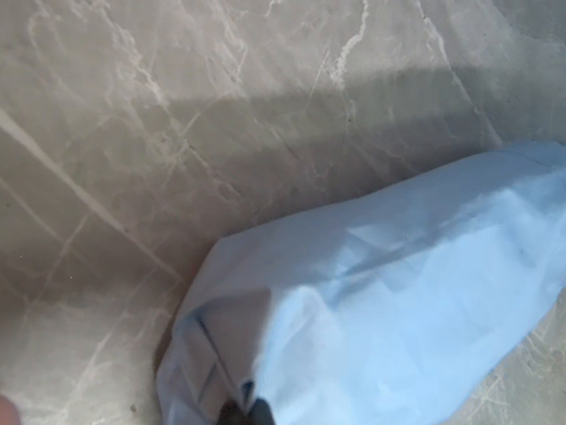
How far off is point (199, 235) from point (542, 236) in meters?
0.110

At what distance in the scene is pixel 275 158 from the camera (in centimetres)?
14.8

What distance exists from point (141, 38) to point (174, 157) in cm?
3.1

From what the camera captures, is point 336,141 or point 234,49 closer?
point 234,49

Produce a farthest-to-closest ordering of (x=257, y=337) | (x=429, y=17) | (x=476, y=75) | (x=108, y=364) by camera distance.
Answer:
(x=476, y=75)
(x=429, y=17)
(x=108, y=364)
(x=257, y=337)

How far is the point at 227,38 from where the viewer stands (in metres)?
0.131

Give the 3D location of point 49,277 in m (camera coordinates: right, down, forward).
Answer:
(-0.057, 0.014, 0.110)

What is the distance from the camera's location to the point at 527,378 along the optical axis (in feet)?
0.887

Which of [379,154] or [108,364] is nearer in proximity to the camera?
[108,364]

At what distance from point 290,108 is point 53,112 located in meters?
0.072

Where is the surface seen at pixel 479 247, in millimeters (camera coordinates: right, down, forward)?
(56, 8, 140)

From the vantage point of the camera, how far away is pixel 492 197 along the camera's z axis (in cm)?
14.7

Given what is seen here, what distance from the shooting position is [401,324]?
0.124m

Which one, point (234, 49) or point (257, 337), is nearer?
point (257, 337)

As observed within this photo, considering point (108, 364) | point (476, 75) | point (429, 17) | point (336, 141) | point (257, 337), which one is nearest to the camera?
point (257, 337)

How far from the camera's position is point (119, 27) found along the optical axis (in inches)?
4.39

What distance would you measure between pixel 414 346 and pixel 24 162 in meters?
0.106

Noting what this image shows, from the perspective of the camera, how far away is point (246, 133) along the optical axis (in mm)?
140

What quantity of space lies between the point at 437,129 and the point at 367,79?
47 millimetres

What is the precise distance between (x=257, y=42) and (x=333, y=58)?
0.032 metres

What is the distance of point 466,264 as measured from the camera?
138 mm

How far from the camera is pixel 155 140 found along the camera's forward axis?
0.122 meters

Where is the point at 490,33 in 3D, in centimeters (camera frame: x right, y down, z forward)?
(9.6, -7.9, 21.5)
